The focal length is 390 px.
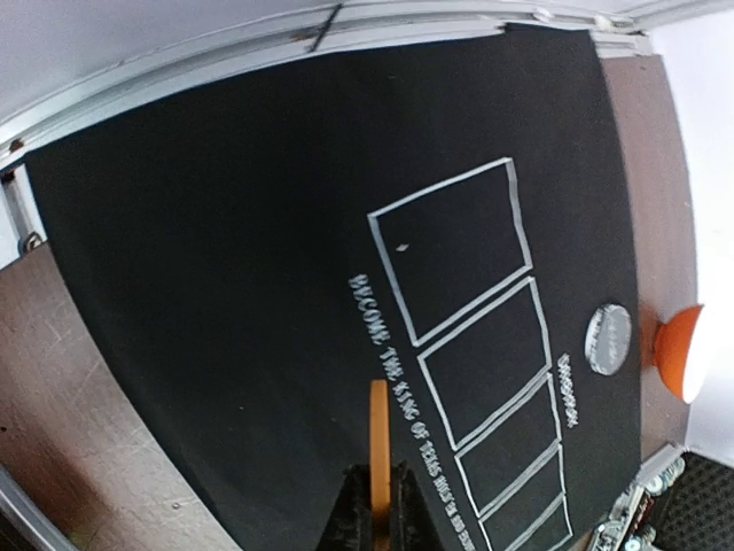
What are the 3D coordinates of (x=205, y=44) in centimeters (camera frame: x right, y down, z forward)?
(-9.4, -13.1, 16.7)

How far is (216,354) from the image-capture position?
0.461 feet

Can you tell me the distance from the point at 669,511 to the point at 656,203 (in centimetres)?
54.4

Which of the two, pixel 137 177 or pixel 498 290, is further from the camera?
pixel 498 290

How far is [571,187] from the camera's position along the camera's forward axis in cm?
23.7

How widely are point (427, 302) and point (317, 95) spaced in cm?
11.0

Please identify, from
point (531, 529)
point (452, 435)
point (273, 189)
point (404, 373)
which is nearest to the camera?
point (273, 189)

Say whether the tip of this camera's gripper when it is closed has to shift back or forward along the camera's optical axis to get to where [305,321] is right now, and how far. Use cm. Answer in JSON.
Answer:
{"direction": "forward", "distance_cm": 6.7}

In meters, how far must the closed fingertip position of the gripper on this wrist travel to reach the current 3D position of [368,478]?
0.012

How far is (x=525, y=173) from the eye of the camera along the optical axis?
213 mm

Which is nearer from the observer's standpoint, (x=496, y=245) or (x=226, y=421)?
(x=226, y=421)

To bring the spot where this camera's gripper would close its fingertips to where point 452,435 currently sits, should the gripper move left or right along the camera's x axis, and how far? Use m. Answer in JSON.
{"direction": "right", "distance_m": 0.043}

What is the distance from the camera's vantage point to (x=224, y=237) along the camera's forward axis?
13.6cm

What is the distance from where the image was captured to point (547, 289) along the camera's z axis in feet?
0.787

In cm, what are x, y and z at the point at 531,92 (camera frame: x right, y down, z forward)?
(9.4, -11.9, 20.4)

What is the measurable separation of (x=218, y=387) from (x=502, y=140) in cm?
19.0

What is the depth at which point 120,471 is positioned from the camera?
130mm

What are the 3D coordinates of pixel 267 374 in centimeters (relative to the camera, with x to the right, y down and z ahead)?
(-4.6, 3.7, 15.3)

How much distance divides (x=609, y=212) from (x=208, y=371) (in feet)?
0.964

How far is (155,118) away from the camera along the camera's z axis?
11.4 centimetres

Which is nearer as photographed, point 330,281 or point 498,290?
point 330,281

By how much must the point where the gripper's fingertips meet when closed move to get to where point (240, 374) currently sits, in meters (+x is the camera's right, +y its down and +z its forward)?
(-0.057, -0.017, 0.053)

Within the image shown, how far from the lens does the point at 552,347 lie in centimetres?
25.1

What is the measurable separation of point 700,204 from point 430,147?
502 millimetres

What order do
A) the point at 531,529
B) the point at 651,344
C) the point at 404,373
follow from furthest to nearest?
the point at 651,344 → the point at 531,529 → the point at 404,373

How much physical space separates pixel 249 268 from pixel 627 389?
367mm

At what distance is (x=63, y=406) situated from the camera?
117 mm
